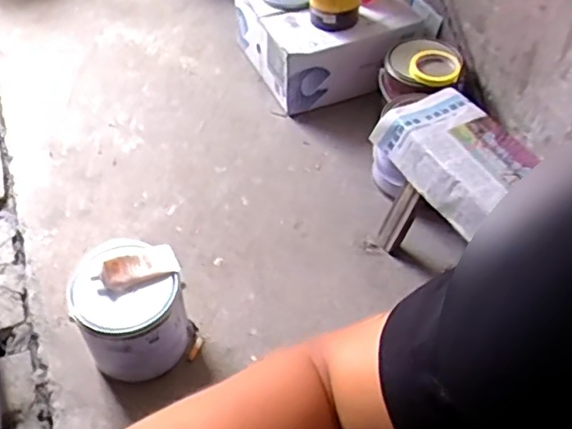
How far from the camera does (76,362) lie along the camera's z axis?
0.954 m

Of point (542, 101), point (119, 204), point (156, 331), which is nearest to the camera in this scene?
point (156, 331)

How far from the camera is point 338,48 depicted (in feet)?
4.083

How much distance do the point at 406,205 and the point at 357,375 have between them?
758mm

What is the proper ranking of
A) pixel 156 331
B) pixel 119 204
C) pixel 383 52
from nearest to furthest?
pixel 156 331 < pixel 119 204 < pixel 383 52

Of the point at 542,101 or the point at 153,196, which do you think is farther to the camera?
the point at 153,196

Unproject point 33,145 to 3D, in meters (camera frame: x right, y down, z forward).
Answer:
(-0.543, -0.149, 1.285)

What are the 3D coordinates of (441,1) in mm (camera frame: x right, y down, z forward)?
(325, -447, 1252)

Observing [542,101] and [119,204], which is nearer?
[542,101]

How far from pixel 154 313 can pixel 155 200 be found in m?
0.398

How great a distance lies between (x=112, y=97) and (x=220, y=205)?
0.463 m

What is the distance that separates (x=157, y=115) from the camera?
1381 millimetres

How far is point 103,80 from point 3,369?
755 mm

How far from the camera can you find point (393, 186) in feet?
3.826

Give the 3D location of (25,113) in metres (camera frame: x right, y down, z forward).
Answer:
(-0.588, -0.229, 1.353)

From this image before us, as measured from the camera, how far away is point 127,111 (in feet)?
4.550

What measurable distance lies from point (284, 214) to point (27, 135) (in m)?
0.607

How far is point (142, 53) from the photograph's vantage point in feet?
4.993

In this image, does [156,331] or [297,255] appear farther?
[297,255]

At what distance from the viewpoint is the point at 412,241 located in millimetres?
1124

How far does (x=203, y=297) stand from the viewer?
3.392ft

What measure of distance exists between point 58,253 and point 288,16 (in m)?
0.691

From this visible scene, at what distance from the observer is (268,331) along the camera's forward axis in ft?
3.313
